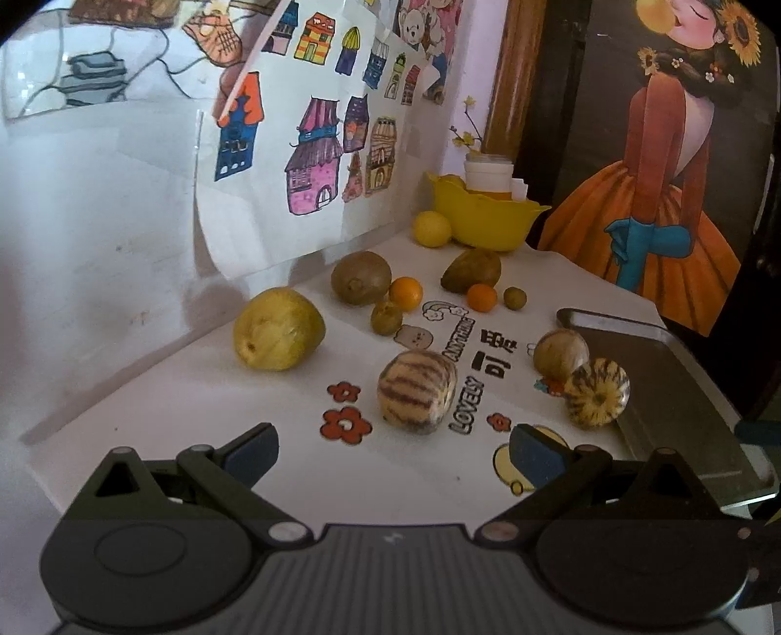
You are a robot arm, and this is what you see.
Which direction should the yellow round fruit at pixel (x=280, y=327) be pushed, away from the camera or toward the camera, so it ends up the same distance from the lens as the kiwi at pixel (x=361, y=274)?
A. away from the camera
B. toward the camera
A
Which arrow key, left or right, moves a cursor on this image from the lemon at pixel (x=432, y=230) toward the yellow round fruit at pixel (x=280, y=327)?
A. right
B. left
B
